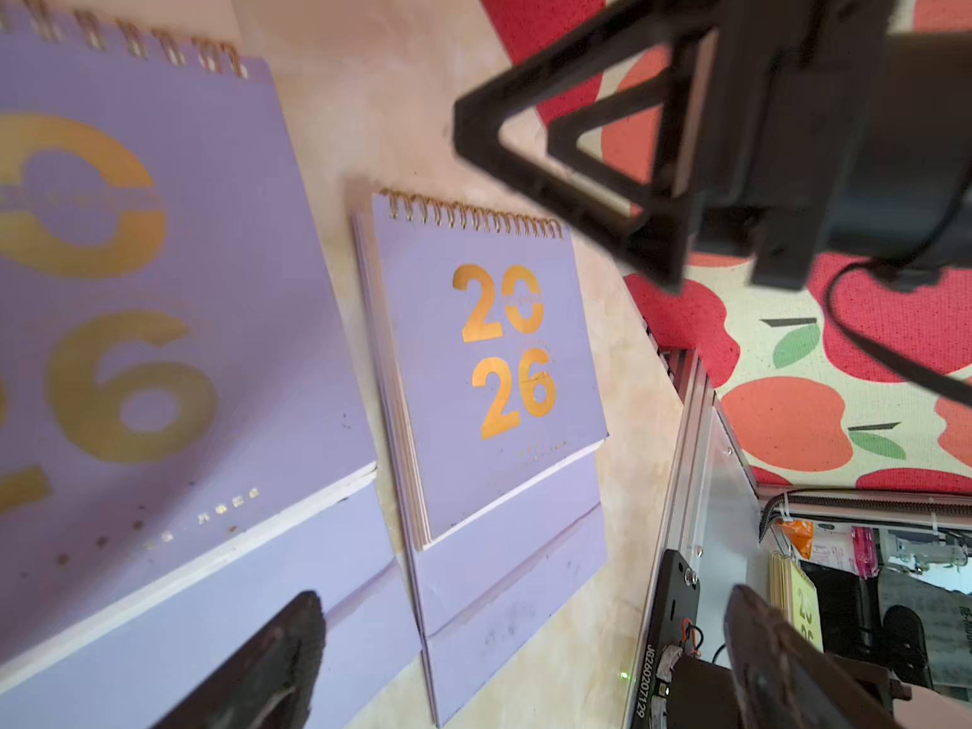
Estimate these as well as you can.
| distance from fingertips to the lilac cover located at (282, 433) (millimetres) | 95 |
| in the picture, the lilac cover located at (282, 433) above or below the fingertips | above |
